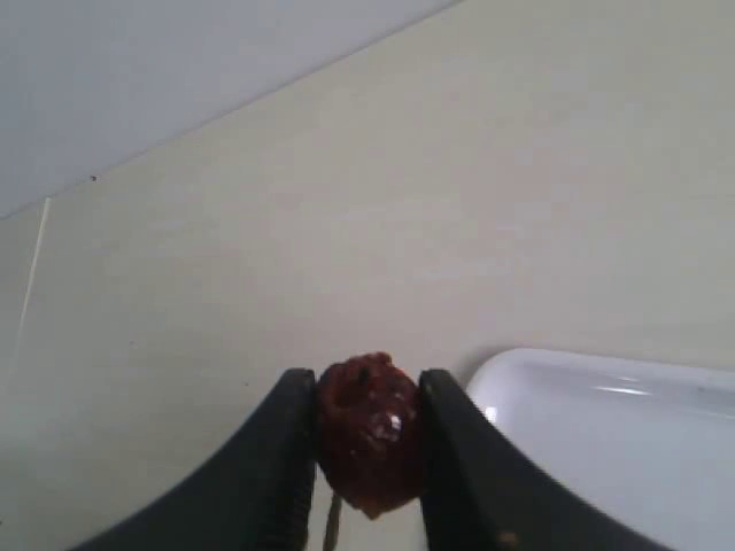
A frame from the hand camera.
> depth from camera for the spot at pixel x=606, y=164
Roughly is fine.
26 centimetres
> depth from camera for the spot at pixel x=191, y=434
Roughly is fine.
41 centimetres
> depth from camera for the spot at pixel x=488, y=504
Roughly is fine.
7 centimetres
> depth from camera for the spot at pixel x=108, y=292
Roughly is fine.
55 centimetres
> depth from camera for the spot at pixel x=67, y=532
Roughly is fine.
50 centimetres
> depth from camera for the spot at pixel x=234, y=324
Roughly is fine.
41 centimetres
